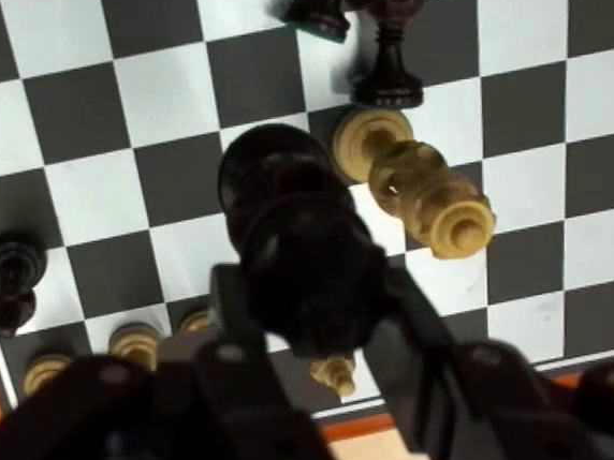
Q: At what distance from the camera does the black king at column 279, row 171 appear? Use a full sentence.
A: From the lens, the black king at column 279, row 171 is about 19 centimetres away.
Q: How far is the surface at column 275, row 261 from me, looking through this camera? Use a full sentence.
A: The surface at column 275, row 261 appears at a camera distance of 16 centimetres.
Q: How much farther into the scene does the surface at column 450, row 315 lie than the surface at column 133, row 180? Use a full sentence.
A: Along the optical axis, the surface at column 450, row 315 is offset behind the surface at column 133, row 180 by 7 centimetres.
Q: In terms of distance to the camera, which is greater: the surface at column 175, row 35 or the surface at column 528, row 168? Use a full sentence.
A: Measured from the camera, the farther of the surface at column 175, row 35 and the surface at column 528, row 168 is the surface at column 528, row 168.
Q: Along the viewing direction, how far away is the surface at column 531, row 246? Use a full sentence.
A: Judging by eye, the surface at column 531, row 246 is 41 centimetres from the camera.
